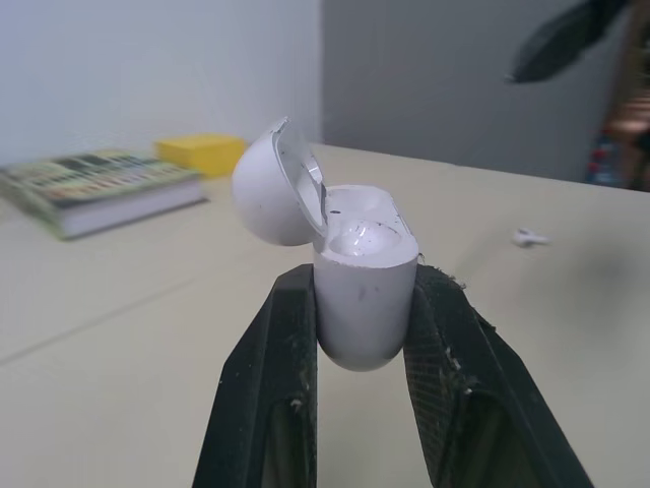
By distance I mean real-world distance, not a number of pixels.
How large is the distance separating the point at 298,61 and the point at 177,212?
53.2cm

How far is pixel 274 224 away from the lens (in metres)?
0.072

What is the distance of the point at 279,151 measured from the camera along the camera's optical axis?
70mm

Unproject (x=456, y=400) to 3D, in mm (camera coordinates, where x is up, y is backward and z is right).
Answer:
(-23, -59, 20)

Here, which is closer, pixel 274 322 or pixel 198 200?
pixel 274 322

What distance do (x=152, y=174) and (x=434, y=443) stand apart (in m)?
0.477

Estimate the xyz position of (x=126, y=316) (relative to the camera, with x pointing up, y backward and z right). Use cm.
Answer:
(-4.8, -26.4, -13.3)

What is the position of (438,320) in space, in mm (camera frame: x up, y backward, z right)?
(-13, -68, 19)

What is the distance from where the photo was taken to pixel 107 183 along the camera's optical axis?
0.437 m

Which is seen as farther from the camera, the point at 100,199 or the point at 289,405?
the point at 100,199

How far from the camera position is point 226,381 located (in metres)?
0.063

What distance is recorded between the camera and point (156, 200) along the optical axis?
0.441 metres

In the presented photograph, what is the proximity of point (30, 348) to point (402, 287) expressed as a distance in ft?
0.836

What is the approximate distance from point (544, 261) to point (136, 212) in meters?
0.401

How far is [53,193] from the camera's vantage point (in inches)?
16.13

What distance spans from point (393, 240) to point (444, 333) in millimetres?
21

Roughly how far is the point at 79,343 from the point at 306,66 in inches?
30.00

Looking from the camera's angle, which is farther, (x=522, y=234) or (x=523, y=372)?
(x=522, y=234)

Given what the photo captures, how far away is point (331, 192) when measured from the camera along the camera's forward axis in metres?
0.092

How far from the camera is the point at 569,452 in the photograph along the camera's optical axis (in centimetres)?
5.4

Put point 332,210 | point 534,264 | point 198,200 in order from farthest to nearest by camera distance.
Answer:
point 198,200 → point 534,264 → point 332,210

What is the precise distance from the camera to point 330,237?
0.077 m

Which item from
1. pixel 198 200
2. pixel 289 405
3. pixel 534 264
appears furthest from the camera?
pixel 198 200
